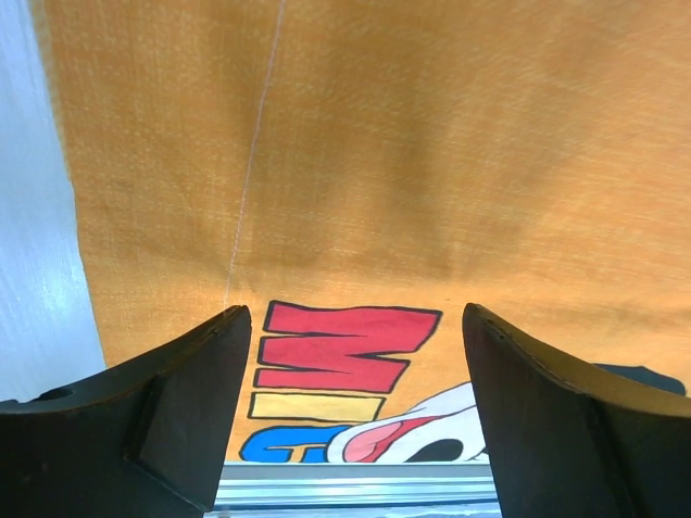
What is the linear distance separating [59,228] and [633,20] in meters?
0.170

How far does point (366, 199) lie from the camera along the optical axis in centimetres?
13.4

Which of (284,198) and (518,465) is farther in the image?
(284,198)

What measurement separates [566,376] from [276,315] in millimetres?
115

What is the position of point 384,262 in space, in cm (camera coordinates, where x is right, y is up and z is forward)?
(1.4, -0.1, 15.5)

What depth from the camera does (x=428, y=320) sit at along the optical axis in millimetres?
185

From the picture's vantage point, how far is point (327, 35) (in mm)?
99

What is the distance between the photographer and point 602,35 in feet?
0.340

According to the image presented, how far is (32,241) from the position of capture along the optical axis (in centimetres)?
13.6

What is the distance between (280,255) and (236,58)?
66mm

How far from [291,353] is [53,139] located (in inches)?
4.82

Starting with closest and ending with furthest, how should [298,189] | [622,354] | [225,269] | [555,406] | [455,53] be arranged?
[555,406], [455,53], [298,189], [225,269], [622,354]

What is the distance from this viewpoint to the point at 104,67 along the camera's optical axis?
0.100 m

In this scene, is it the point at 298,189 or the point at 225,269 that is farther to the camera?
the point at 225,269

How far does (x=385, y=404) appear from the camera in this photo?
24.1 cm

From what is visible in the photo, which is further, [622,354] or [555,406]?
[622,354]

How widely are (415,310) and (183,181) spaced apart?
0.103 meters

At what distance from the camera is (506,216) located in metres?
0.144

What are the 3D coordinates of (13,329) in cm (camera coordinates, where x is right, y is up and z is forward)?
(-13.0, -2.8, 16.6)

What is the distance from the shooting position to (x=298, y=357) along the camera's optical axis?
0.197m

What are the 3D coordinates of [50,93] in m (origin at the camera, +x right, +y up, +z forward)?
(-0.072, 0.040, 0.103)

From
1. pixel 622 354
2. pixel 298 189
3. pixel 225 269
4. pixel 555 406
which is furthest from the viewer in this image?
pixel 622 354

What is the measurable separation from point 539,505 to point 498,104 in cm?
9.7
